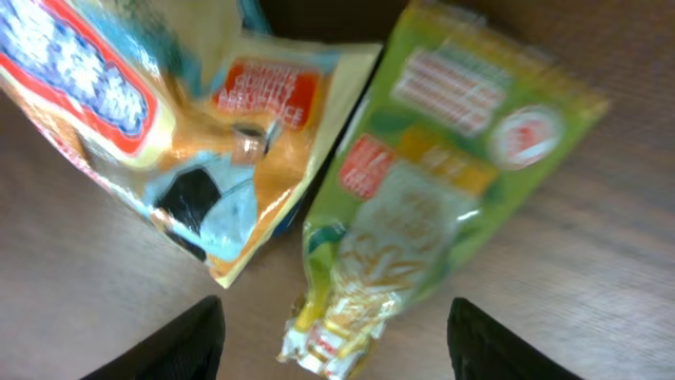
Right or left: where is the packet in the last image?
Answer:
left
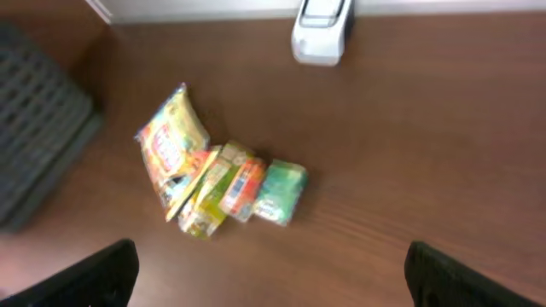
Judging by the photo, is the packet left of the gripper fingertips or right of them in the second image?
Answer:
left
